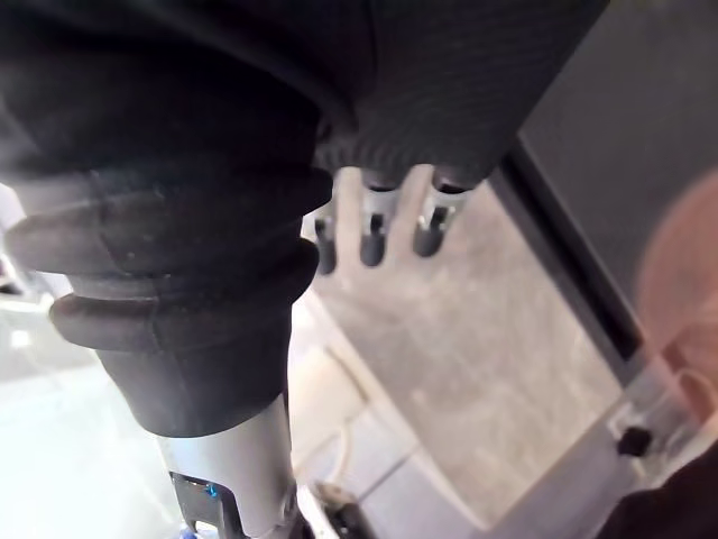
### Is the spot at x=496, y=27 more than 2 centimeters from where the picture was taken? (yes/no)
Yes

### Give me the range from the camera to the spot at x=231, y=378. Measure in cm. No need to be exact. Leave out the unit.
7

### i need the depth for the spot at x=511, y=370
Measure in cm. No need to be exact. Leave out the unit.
24

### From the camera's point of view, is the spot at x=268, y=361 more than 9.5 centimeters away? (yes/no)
No

